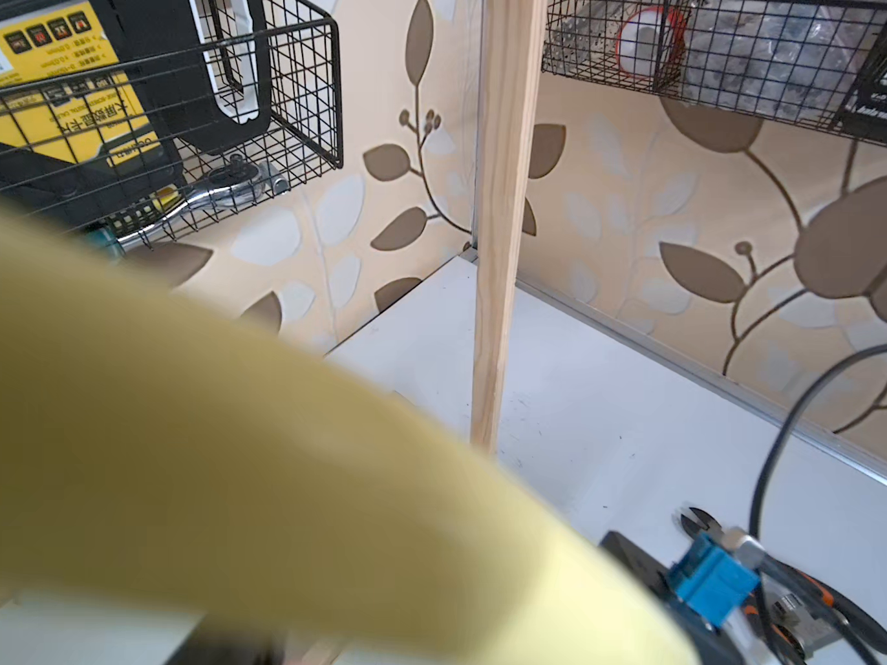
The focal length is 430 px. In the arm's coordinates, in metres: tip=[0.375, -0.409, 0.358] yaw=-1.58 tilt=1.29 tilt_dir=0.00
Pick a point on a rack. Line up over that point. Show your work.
Rack: pixel (840, 66)
Going straight down, the gripper lands: below the picture
Offset right in the picture ≈ 0.264 m
Offset up in the picture ≈ 0.261 m
Picture right, in the arm's axes = (cos(yaw), sin(yaw)) = (cos(-1.58), sin(-1.58)) = (-0.009, -1.000)
Picture up, in the arm's axes = (-sin(yaw), cos(yaw)) = (1.000, -0.009)
Move = offset right × picture right + offset up × picture up = 0.264 × (-0.009, -1.000) + 0.261 × (1.000, -0.009) = (0.259, -0.266) m
New position = tip + move = (0.375, -0.409) + (0.259, -0.266) = (0.634, -0.675) m
Distance to move = √(0.259² + (-0.266)²) = 0.371 m
Lined up before the move (within 0.02 m)? 0.371 ≥ 0.02, so no
